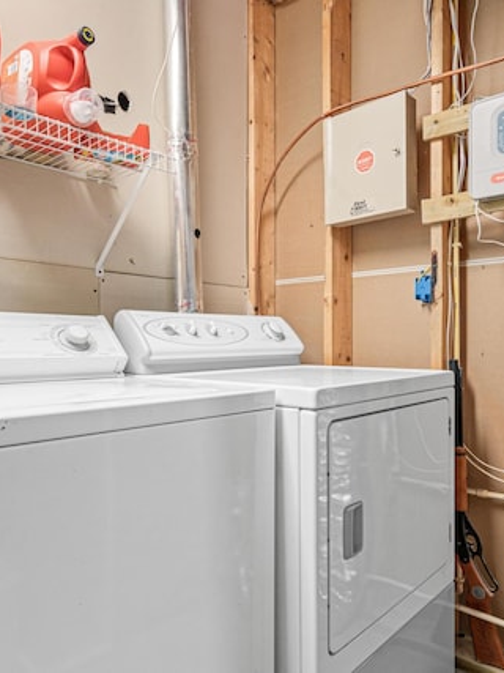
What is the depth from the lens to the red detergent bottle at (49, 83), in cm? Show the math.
Edge pixels: (0, 100), (99, 100)
Physical span across the view ~ 28.9 cm
Span in the image = 99 - 0 = 99 px
Focal length ~ 540 px
Depth = focal length * physical span / span in the image = 540 * 28.9 / 99 = 157.6 cm
